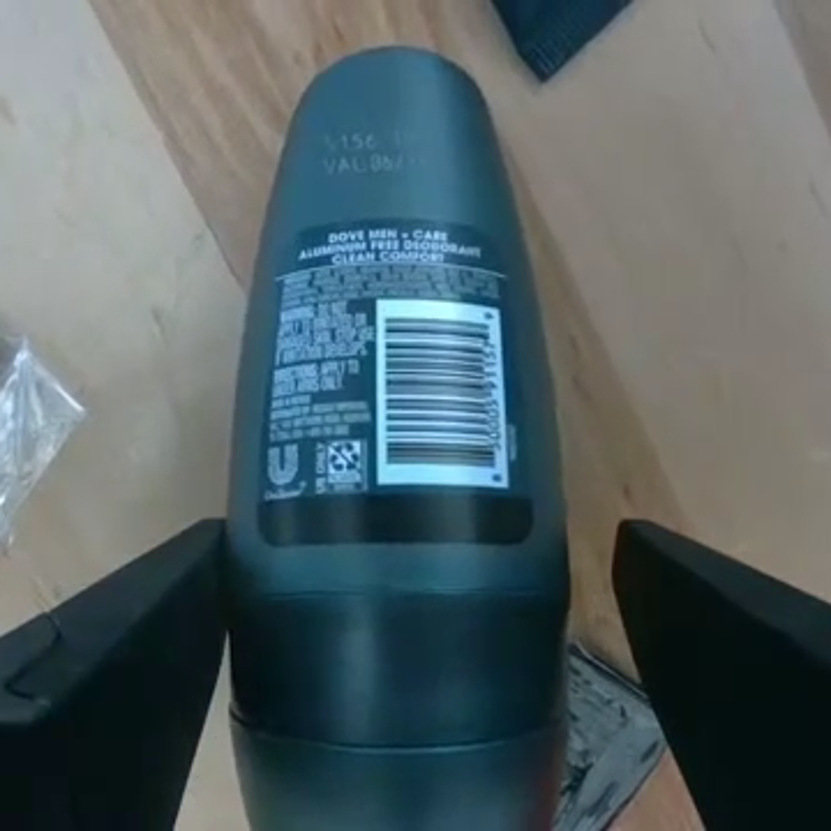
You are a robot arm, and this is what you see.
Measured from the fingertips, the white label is 0.04 meters away.
